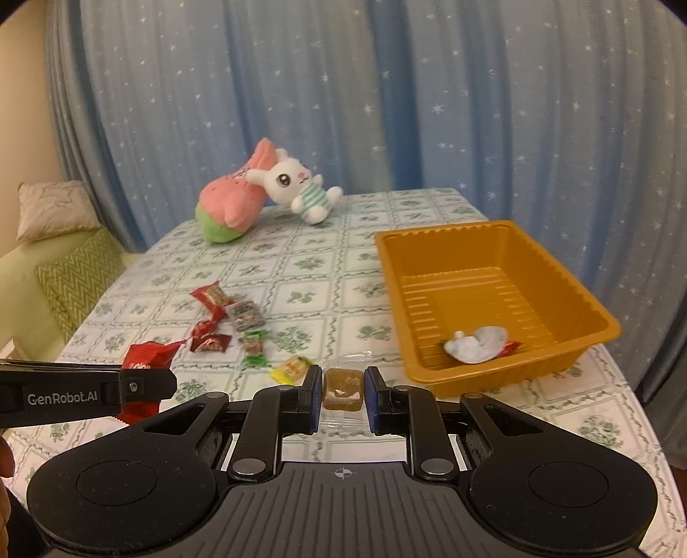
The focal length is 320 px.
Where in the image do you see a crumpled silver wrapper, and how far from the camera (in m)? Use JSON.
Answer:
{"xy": [477, 344], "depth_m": 0.237}

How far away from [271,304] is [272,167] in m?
0.340

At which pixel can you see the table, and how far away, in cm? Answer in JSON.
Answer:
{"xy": [301, 266], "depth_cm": 50.6}

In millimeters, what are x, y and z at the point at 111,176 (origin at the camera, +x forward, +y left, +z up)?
(1116, 1049, 552)

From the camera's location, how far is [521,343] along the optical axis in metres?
0.308

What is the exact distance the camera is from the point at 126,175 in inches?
43.68

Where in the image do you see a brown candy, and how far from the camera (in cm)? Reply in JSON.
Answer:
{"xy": [342, 389], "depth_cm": 12.5}

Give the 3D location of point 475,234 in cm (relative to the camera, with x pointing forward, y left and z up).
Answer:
(42.5, -19.0, 9.0)

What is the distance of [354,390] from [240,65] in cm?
106.8

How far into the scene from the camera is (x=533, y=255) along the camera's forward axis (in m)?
0.353

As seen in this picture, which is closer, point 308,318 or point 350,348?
point 350,348

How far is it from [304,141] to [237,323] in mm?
672

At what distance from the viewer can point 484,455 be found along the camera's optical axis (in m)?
0.064

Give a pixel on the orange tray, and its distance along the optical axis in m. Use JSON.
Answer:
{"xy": [558, 275], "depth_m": 0.303}

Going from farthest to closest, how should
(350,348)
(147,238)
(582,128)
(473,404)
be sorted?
(147,238), (582,128), (350,348), (473,404)

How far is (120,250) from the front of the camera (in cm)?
123.1

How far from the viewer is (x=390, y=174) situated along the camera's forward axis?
2.554ft

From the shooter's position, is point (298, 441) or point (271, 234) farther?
point (271, 234)

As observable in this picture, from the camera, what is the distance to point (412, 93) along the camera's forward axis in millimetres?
714

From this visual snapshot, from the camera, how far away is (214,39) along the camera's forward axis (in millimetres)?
715

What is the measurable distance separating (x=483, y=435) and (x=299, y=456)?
0.709 feet
